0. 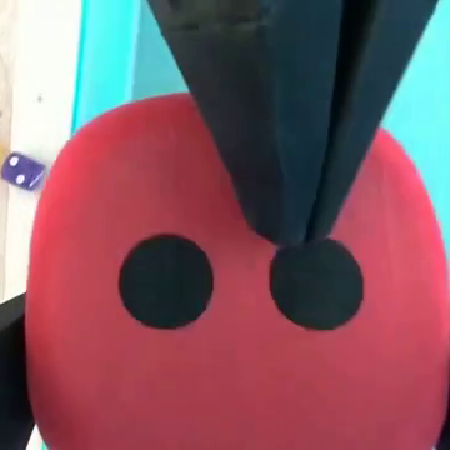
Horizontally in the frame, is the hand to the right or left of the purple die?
right

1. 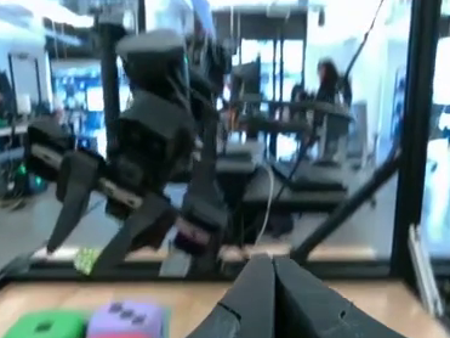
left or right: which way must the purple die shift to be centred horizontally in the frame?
right

